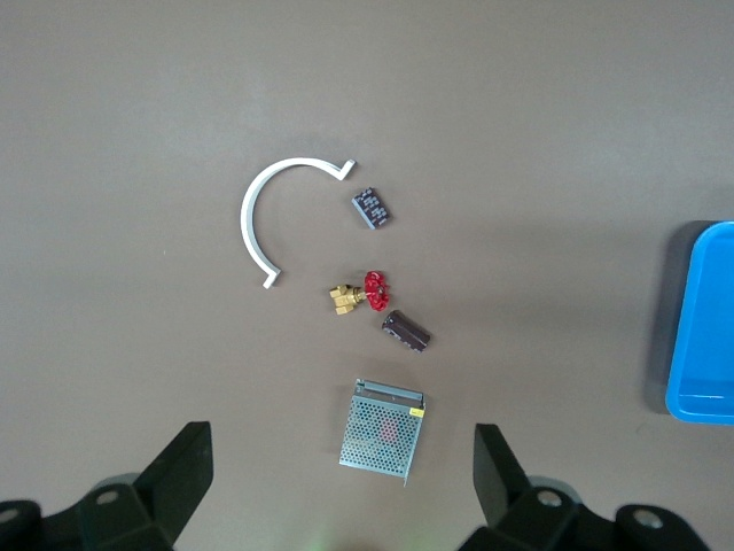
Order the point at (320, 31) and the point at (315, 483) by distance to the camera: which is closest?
the point at (320, 31)

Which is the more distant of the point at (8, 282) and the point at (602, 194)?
the point at (8, 282)

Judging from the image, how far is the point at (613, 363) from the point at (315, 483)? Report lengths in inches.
18.3 inches

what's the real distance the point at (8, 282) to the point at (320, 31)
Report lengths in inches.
22.2 inches

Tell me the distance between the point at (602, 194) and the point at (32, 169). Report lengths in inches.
29.6 inches

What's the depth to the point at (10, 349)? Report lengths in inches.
26.1 inches

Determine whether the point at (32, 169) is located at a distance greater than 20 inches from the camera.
yes

